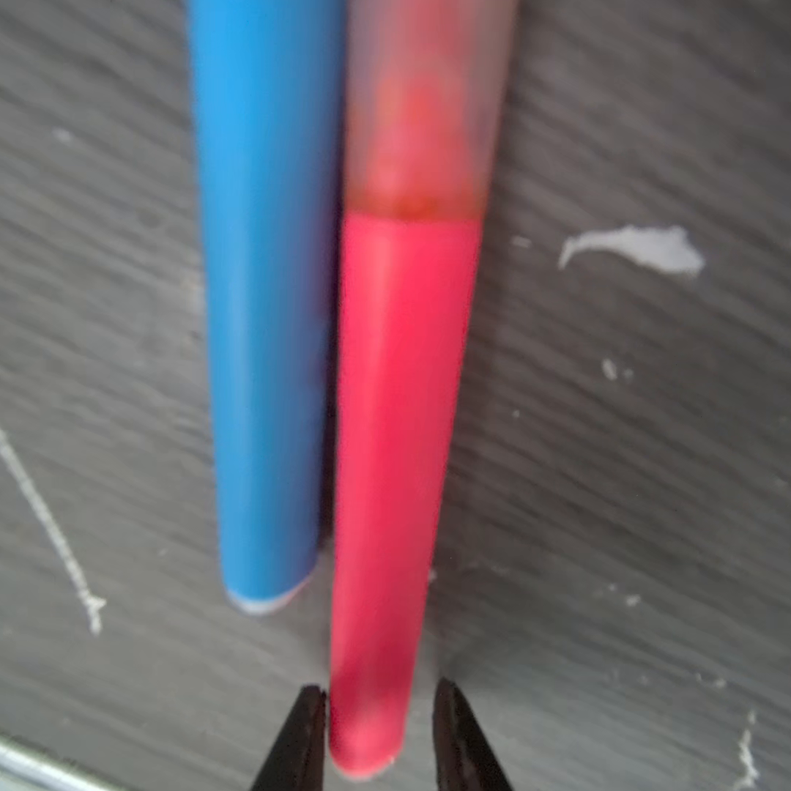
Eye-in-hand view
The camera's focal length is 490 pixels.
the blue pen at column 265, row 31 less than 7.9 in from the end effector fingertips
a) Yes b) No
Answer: a
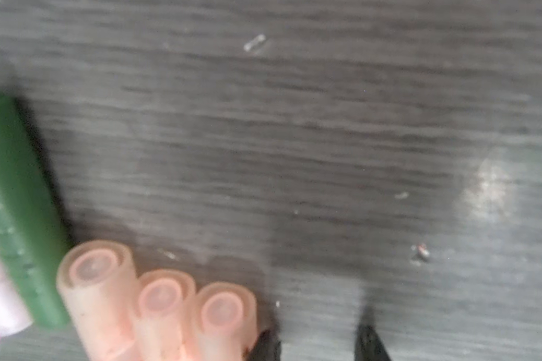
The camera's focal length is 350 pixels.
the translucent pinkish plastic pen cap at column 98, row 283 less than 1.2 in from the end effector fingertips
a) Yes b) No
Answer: b
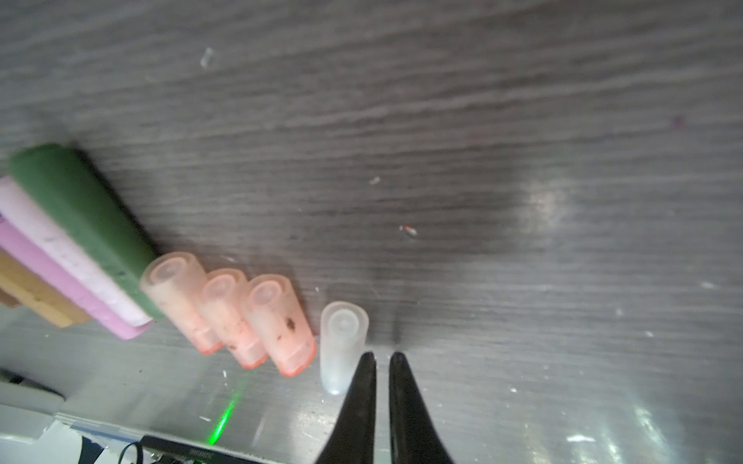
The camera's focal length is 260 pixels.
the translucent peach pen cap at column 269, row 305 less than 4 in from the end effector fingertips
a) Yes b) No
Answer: a
